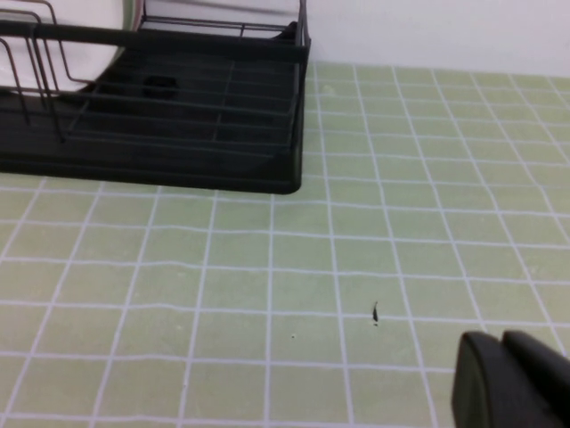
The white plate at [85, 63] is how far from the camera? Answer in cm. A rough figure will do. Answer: 50 centimeters
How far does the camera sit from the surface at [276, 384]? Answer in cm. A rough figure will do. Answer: 32 centimeters
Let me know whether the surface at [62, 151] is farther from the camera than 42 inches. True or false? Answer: False
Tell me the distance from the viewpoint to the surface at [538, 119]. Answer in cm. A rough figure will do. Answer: 56 centimeters
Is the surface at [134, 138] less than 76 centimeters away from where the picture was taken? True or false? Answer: True
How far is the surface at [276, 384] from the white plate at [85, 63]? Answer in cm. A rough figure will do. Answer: 35 centimeters
